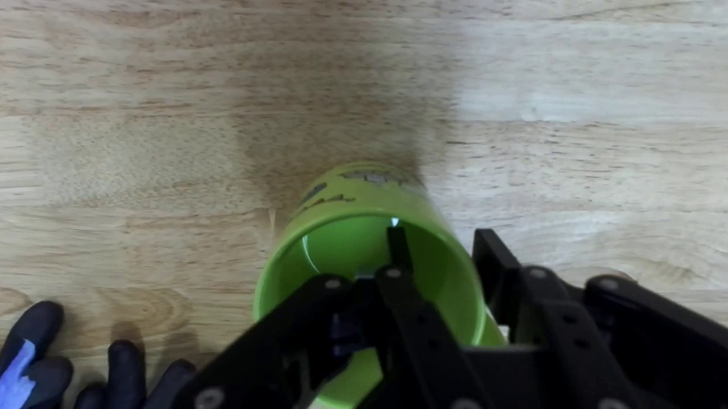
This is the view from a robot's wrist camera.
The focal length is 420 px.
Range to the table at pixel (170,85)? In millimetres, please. The camera is 218mm from the table at pixel (170,85).
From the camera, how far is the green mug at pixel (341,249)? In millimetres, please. Estimated at 244mm.
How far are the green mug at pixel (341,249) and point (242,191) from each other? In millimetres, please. Estimated: 66mm.
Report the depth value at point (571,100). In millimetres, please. That's 225mm.
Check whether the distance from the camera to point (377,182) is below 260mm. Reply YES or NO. YES
